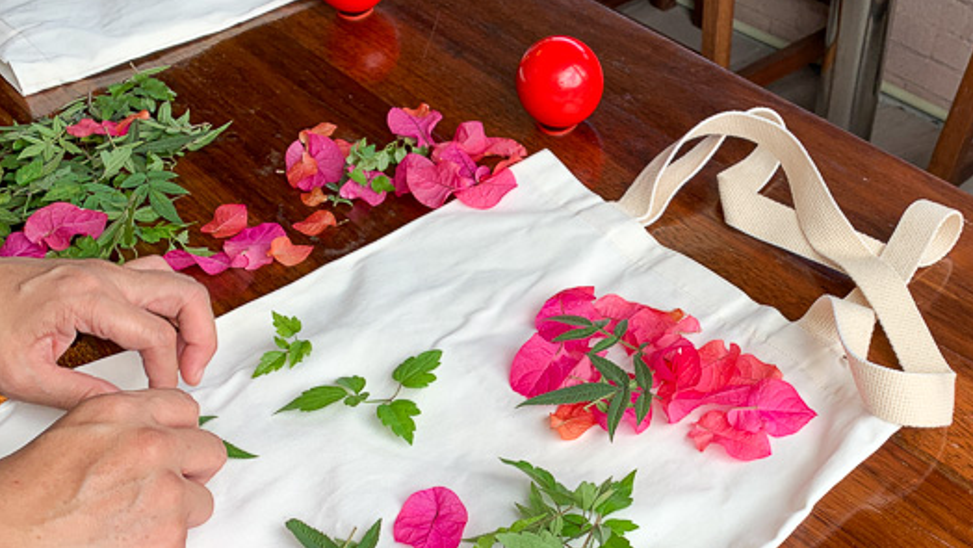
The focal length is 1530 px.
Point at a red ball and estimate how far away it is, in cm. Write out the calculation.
Location: (559, 82)
Edge pixels: (559, 36), (559, 132)
Size in pixels = 132 - 36 = 96 px
Actual size: about 6.3 cm
Depth = focal length * actual size / size in pixels = 1530 * 6.3 / 96 = 100.4 cm
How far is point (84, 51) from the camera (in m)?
1.09
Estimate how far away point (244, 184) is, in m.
0.99
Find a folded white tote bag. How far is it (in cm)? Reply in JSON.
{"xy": [459, 444], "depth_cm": 82.3}
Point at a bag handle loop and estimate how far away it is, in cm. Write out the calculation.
Location: (829, 249)
Edge pixels: (695, 127), (951, 379)
Size in pixels = sqrt((951 - 695)^2 + (379 - 127)^2) = 359 px
Actual size: about 21.1 cm
Depth = focal length * actual size / size in pixels = 1530 * 21.1 / 359 = 89.9 cm
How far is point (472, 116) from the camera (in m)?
1.05
